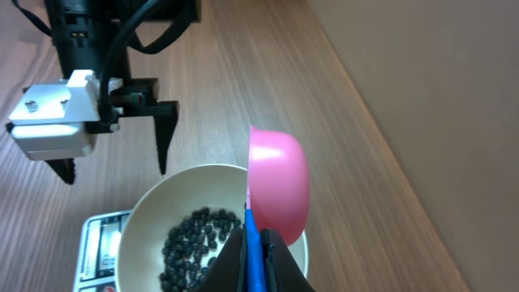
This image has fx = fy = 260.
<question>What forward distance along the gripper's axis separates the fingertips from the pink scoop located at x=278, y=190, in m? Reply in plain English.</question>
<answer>In the pointing direction, the distance still to close between the jaws and the pink scoop located at x=278, y=190 is 0.034 metres.</answer>
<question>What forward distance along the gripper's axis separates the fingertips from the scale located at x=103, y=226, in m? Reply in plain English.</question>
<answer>In the pointing direction, the distance still to close between the jaws and the scale located at x=103, y=226 is 0.168 metres.</answer>
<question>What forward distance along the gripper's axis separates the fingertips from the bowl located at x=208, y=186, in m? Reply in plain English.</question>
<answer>In the pointing direction, the distance still to close between the jaws and the bowl located at x=208, y=186 is 0.179 metres.</answer>
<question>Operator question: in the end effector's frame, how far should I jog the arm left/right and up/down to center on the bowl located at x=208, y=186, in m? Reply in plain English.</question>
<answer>The in-plane displacement from the gripper axis to the bowl located at x=208, y=186 amounts to 0.056 metres left and 0.094 metres down.</answer>
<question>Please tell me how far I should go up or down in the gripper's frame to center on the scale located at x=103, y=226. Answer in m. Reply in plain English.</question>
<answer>The gripper's vertical error to the scale located at x=103, y=226, expressed in its own frame, is 0.144 metres down.</answer>
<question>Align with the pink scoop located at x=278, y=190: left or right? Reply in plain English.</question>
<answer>Relative to my fingers, the pink scoop located at x=278, y=190 is on my right.</answer>
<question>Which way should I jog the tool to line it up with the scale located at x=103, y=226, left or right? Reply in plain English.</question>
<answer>The lateral correction needed for the scale located at x=103, y=226 is to the left.</answer>
